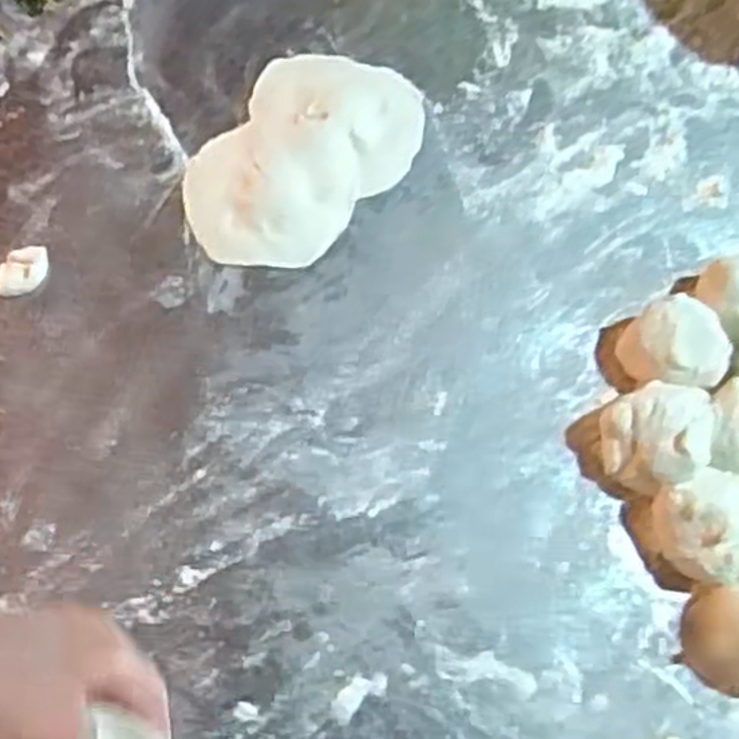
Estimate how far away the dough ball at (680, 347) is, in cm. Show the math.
Endpoints: (613, 347), (732, 347)
Real size ≈ 6.3 cm
Apparent size = 732 − 613 = 119 px
Focal length ≈ 930 px
Distance = focal length × real size / apparent size = 930 × 6.3 / 119 = 49.2 cm
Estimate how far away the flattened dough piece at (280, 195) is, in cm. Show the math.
Endpoints: (181, 193), (358, 193)
Real size ≈ 10.3 cm
Apparent size = 358 − 181 = 177 px
Distance = focal length × real size / apparent size = 930 × 10.3 / 177 = 54.1 cm
